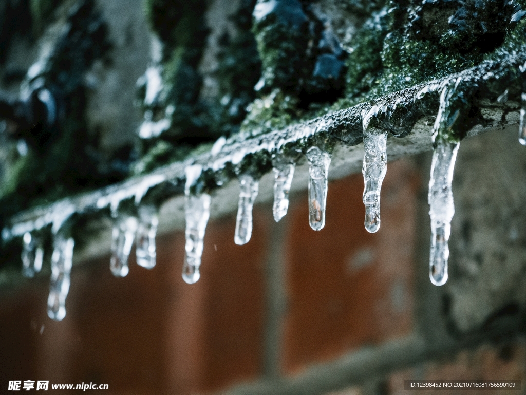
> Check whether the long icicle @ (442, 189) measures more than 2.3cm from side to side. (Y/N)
N
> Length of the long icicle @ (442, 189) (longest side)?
10.0cm
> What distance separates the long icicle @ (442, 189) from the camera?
36.4cm
